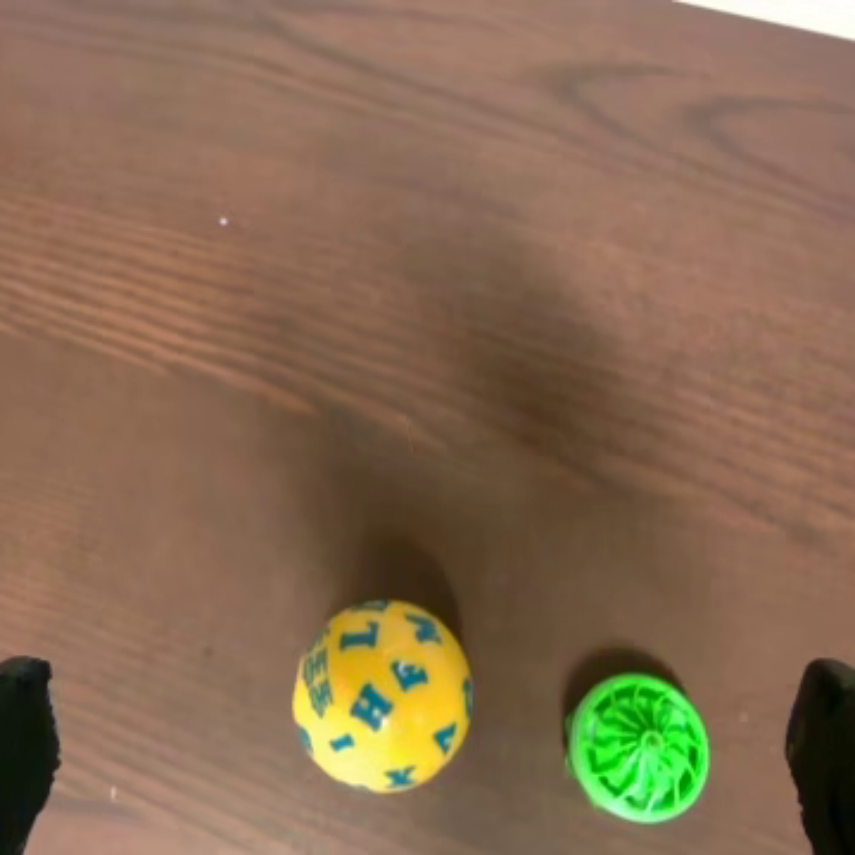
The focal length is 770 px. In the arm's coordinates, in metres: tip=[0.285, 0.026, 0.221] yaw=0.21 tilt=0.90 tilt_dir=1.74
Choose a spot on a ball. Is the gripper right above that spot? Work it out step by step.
Ball: pixel (383, 704)
Where the gripper would land: (377, 760)
Offset right in the picture: about 0.001 m
Offset up in the picture: about 0.016 m
Picture right, in the arm's axes = (cos(yaw), sin(yaw)) = (cos(0.21), sin(0.21)) = (0.978, 0.208)
Picture up, in the arm's axes = (-sin(yaw), cos(yaw)) = (-0.208, 0.978)
Move = offset right * picture right + offset up * picture up = 0.001 * (0.978, 0.208) + 0.016 * (-0.208, 0.978) = (-0.002, 0.016) m
Goal = tip + move = (0.285, 0.026) + (-0.002, 0.016) = (0.283, 0.042) m
Distance to move = sqrt((-0.002)^2 + 0.016^2) = 0.016 m
Lined up (within 0.02 m)? 0.016 < 0.02, so yes
